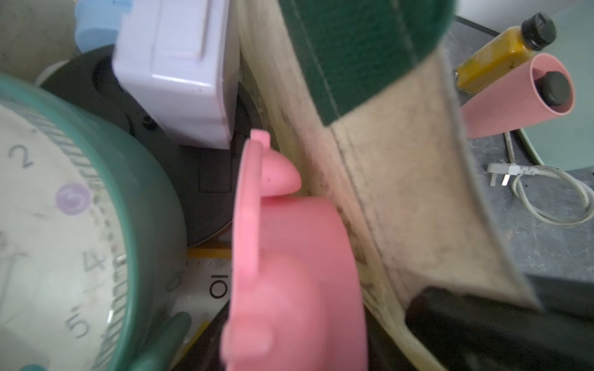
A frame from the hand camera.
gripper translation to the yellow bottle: right: 0.304 m, up: 0.121 m, forward: 0.276 m
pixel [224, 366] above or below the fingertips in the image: below
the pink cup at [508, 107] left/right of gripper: right
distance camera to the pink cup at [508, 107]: 0.277 m
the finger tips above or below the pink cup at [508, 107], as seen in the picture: below
